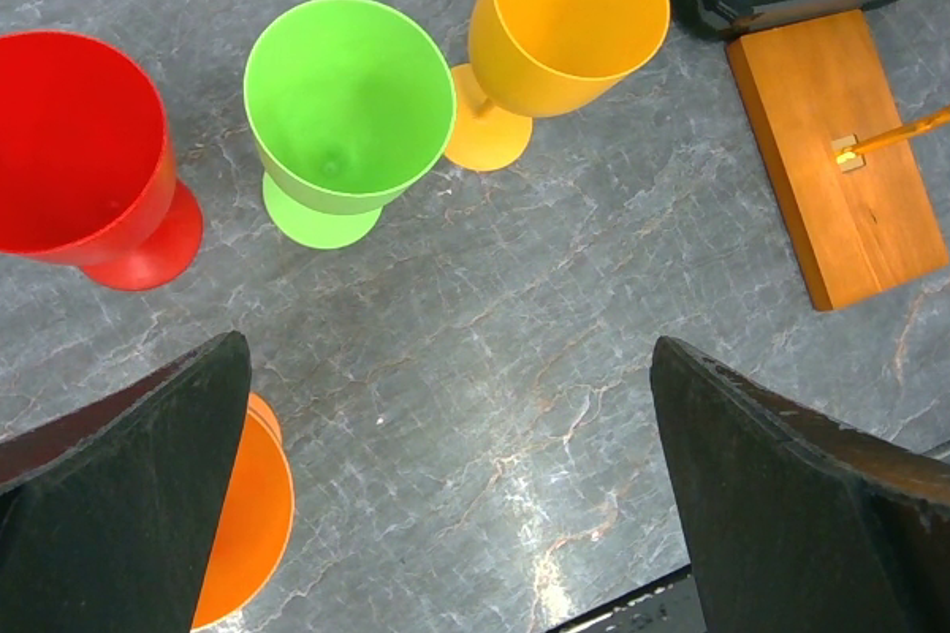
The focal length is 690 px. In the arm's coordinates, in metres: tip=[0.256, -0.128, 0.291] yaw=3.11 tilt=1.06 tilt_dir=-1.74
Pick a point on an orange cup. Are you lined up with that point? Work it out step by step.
Orange cup: at (252, 519)
Spot straight below the gripper: (349, 370)
Offset right in the picture ≈ -0.047 m
Offset up in the picture ≈ -0.057 m
Picture right, in the arm's axes = (cos(yaw), sin(yaw)) = (cos(3.11), sin(3.11)) = (-1.000, 0.032)
Picture up, in the arm's axes = (-sin(yaw), cos(yaw)) = (-0.032, -1.000)
Move = offset right × picture right + offset up × picture up = -0.047 × (-1.000, 0.032) + (-0.057) × (-0.032, -1.000) = (0.049, 0.055) m
New position = tip + move = (0.256, -0.128) + (0.049, 0.055) = (0.305, -0.073) m
Length of the move = √(0.049² + 0.055²) = 0.074 m
Lined up (within 0.02 m)? 0.074 ≥ 0.02, so no
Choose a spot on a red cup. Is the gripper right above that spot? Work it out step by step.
Red cup: at (38, 166)
Spot straight below the gripper: (349, 370)
Offset right in the picture ≈ -0.149 m
Offset up in the picture ≈ 0.090 m
Picture right, in the arm's axes = (cos(yaw), sin(yaw)) = (cos(3.11), sin(3.11)) = (-1.000, 0.032)
Picture up, in the arm's axes = (-sin(yaw), cos(yaw)) = (-0.032, -1.000)
Move = offset right × picture right + offset up × picture up = -0.149 × (-1.000, 0.032) + 0.090 × (-0.032, -1.000) = (0.146, -0.095) m
New position = tip + move = (0.256, -0.128) + (0.146, -0.095) = (0.402, -0.223) m
Length of the move = √(0.146² + (-0.095)²) = 0.174 m
Lined up (within 0.02 m)? 0.174 ≥ 0.02, so no
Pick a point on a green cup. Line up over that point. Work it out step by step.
Green cup: at (350, 90)
Spot straight below the gripper: (349, 370)
Offset right in the picture ≈ -0.010 m
Offset up in the picture ≈ 0.136 m
Picture right, in the arm's axes = (cos(yaw), sin(yaw)) = (cos(3.11), sin(3.11)) = (-1.000, 0.032)
Picture up, in the arm's axes = (-sin(yaw), cos(yaw)) = (-0.032, -1.000)
Move = offset right × picture right + offset up × picture up = -0.010 × (-1.000, 0.032) + 0.136 × (-0.032, -1.000) = (0.006, -0.136) m
New position = tip + move = (0.256, -0.128) + (0.006, -0.136) = (0.262, -0.264) m
Length of the move = √(0.006² + (-0.136)²) = 0.136 m
Already lined up (within 0.02 m)? 0.136 ≥ 0.02, so no
